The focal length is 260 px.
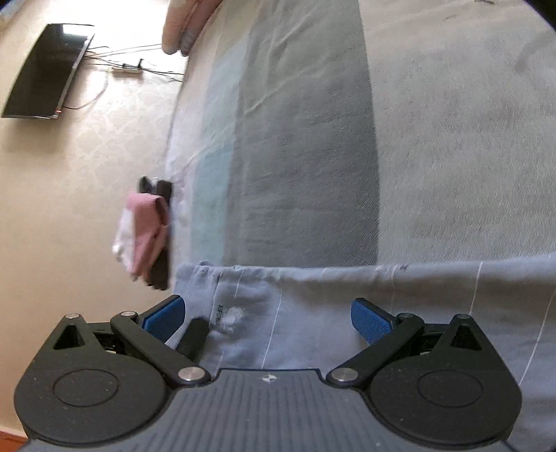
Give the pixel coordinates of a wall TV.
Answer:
(45, 73)

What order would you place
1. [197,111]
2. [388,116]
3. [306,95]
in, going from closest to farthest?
[388,116]
[306,95]
[197,111]

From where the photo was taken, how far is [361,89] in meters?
0.163

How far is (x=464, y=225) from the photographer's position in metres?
0.104

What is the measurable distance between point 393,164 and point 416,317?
0.095 meters

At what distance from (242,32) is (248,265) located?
0.422 metres

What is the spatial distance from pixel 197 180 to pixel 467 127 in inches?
18.01

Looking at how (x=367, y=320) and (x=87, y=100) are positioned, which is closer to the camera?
(x=367, y=320)

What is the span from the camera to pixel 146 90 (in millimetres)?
1313

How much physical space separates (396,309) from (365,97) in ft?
0.464

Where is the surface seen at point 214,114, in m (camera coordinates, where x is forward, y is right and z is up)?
(0.438, -0.115, 0.208)

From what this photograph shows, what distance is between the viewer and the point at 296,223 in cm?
21.8

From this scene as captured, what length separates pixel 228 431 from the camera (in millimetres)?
36

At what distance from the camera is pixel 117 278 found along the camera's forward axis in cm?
123.9

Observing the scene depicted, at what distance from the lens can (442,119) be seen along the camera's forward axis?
11.4 cm

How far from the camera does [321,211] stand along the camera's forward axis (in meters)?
0.193

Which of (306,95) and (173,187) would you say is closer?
(306,95)

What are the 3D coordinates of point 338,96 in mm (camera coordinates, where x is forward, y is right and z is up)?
(183, 48, 103)
